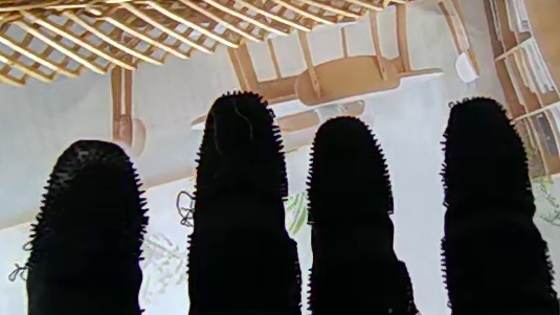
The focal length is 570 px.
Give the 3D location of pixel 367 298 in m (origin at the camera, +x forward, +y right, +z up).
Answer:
(0.107, 0.017, -0.026)

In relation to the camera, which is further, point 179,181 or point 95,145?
point 179,181

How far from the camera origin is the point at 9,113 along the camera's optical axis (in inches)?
25.51

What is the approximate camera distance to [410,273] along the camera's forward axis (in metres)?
0.814

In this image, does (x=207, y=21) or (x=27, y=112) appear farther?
(x=27, y=112)

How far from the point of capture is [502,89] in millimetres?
951

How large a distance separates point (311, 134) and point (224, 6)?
439 mm

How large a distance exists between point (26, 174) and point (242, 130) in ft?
1.909

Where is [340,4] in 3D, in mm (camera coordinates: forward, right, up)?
(360, 39, 98)

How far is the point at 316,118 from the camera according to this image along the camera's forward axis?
0.789 metres

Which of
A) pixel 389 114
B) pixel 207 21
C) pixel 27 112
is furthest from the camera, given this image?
pixel 389 114

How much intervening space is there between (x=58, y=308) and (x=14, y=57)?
25.0cm

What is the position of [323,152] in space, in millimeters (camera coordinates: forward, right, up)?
(124, 10, 1)

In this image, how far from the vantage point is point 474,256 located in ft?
0.369

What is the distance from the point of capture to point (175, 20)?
350 mm

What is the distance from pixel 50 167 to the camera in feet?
2.135

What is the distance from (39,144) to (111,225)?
58.5cm

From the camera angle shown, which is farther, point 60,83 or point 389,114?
point 389,114

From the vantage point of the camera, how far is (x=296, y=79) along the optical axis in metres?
0.779

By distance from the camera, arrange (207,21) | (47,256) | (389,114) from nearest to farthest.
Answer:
(47,256) → (207,21) → (389,114)

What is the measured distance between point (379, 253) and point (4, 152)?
0.607 meters

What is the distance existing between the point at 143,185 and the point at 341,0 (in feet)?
1.299

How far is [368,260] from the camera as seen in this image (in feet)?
0.362
